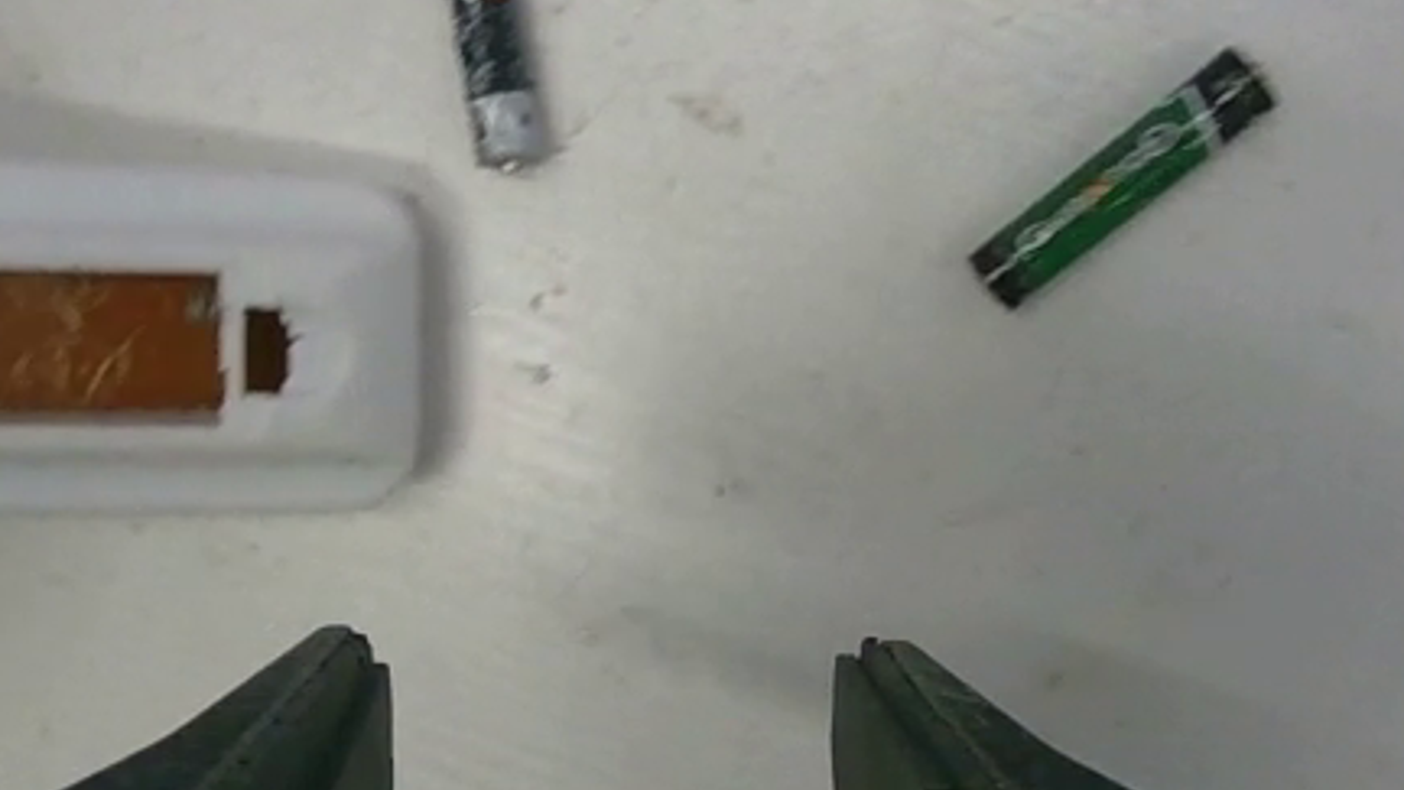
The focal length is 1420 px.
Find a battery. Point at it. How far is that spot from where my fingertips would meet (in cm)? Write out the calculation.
Where the fingertips would meet: at (608, 656), depth ≈ 14.9 cm
Battery: at (1207, 112), depth ≈ 17.9 cm
Ahead = object depth - fingertip depth = 17.9 - 14.9 = 3.0 cm
Right of the fingertips ≈ 7.5 cm
Down from the fingertips ≈ -6.5 cm
Distance = √(ahead² + right² + down²) = √(3.0² + 7.5² + (-6.5)²) = 10.4 cm
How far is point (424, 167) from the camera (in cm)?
21.1
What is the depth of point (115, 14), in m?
0.217
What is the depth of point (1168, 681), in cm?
20.4
